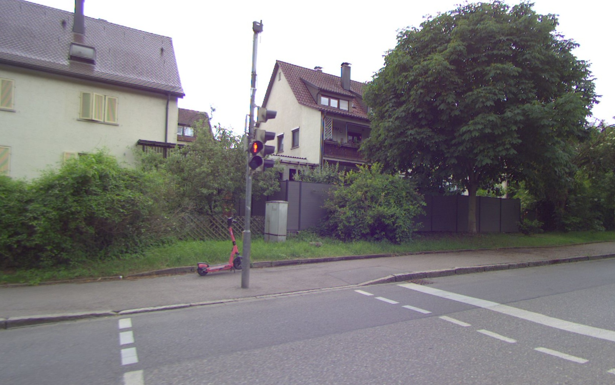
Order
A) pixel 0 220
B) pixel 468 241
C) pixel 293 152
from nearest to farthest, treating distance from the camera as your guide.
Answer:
pixel 0 220 < pixel 468 241 < pixel 293 152

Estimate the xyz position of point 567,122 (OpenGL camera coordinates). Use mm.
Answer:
(9059, 2343, -12767)

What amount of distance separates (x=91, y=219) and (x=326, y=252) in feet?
19.7

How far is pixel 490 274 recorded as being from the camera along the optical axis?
8860mm

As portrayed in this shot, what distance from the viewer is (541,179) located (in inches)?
732

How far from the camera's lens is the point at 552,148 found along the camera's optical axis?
44.1ft

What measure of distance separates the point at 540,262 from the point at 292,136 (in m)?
18.1

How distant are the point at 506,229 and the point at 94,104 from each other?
22.5 metres

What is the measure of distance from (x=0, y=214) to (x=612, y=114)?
26297 mm

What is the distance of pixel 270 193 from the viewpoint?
14.1 meters

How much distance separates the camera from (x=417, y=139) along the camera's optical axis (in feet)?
47.8

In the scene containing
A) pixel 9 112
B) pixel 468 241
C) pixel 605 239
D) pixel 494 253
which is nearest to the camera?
pixel 494 253

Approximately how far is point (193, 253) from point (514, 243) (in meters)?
12.5

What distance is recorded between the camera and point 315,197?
14.6m

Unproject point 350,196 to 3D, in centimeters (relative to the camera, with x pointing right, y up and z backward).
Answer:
(164, -13, -1378)

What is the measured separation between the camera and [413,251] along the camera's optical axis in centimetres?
1183

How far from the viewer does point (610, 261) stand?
11306 millimetres

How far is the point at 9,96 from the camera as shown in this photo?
53.8 ft

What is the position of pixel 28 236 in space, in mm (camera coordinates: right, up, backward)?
(-5697, -869, -7406)

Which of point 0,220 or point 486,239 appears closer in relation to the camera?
point 0,220

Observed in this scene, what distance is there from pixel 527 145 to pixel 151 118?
57.7ft

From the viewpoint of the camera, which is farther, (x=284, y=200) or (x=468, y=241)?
(x=468, y=241)

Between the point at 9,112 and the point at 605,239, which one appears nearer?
the point at 9,112
